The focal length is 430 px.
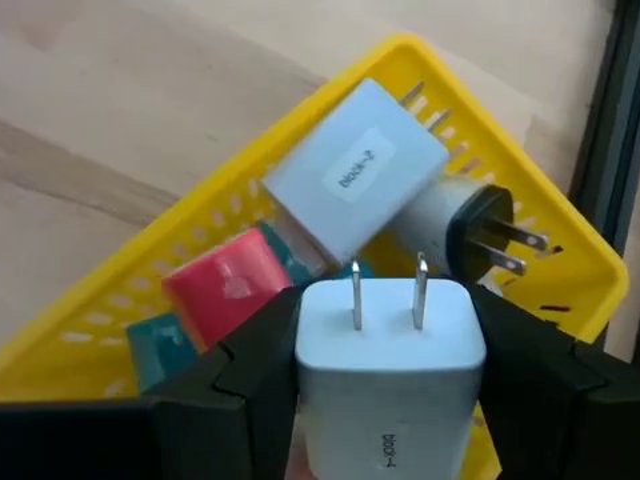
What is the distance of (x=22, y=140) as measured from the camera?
165mm

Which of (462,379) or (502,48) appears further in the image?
(502,48)

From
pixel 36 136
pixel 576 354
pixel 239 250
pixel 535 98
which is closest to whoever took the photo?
pixel 576 354

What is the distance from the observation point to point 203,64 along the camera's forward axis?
182 mm

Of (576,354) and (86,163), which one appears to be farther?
(86,163)

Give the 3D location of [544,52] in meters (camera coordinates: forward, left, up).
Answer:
(0.213, -0.116, 0.096)

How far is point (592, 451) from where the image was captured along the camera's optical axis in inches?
2.18

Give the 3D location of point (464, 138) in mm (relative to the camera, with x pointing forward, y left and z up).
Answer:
(140, -48, 34)

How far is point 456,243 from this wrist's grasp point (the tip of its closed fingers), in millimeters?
35

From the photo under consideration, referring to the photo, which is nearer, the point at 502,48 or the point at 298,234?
the point at 298,234

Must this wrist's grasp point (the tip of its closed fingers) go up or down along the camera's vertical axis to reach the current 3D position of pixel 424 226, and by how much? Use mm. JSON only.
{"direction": "up", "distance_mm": 22}

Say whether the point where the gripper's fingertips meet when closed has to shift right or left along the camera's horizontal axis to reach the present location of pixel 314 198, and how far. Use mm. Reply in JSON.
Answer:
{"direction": "left", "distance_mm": 20}

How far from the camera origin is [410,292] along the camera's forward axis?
0.307ft

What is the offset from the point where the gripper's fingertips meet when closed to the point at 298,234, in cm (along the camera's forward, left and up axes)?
(1.3, 2.4, 1.9)

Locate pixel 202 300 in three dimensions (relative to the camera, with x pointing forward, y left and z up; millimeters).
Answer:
(111, 29, -15)

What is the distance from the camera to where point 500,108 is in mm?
202

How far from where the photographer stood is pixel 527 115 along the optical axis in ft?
0.671

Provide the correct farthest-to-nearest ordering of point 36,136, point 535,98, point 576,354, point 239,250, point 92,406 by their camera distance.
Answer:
point 535,98, point 36,136, point 239,250, point 576,354, point 92,406

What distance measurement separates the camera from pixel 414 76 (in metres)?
0.138

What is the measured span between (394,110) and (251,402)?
0.309 ft

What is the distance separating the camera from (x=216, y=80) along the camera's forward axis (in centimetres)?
18.1

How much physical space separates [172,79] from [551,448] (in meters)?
0.177

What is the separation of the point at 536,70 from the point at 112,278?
8.35 inches

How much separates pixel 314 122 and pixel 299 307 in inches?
2.33

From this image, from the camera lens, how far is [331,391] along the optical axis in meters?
0.081

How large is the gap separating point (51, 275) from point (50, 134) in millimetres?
53

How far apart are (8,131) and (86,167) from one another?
0.029 m
